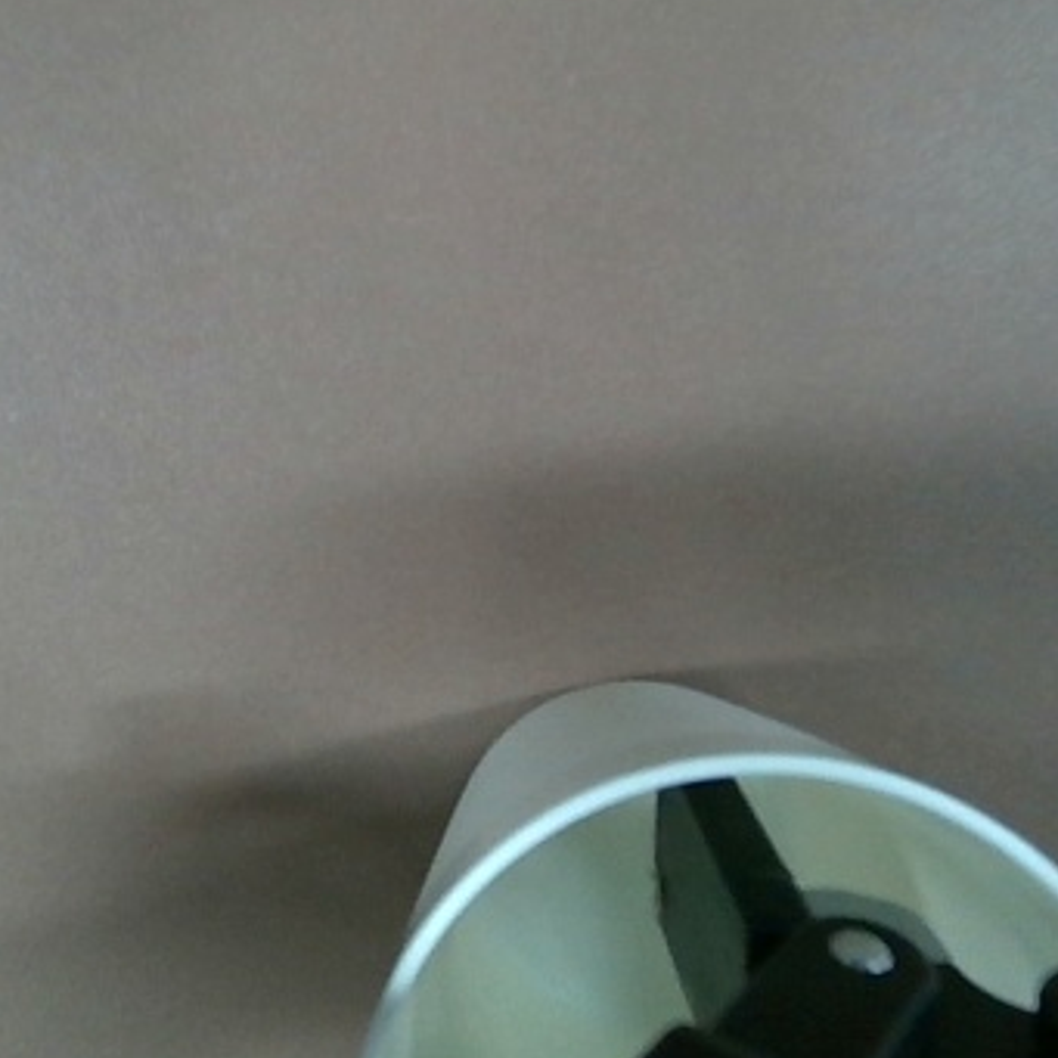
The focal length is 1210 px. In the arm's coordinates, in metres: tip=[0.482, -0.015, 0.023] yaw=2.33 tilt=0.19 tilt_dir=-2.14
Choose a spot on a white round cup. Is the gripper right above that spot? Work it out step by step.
White round cup: pixel (532, 985)
Going straight down, the gripper lands at: (325, 763)
Gap right in the picture: about 0.032 m
Gap up in the picture: about -0.033 m
Picture right, in the arm's axes = (cos(yaw), sin(yaw)) = (cos(2.33), sin(2.33)) = (-0.688, 0.725)
Picture up, in the arm's axes = (-sin(yaw), cos(yaw)) = (-0.725, -0.688)
Move = gap right * picture right + gap up * picture up = 0.032 * (-0.688, 0.725) + (-0.033) * (-0.725, -0.688) = (0.002, 0.046) m
Goal = tip + move = (0.482, -0.015) + (0.002, 0.046) = (0.484, 0.031) m
Length of the move = sqrt(0.002^2 + 0.046^2) = 0.046 m
Lined up (within 0.02 m)? 0.046 >= 0.02, so no
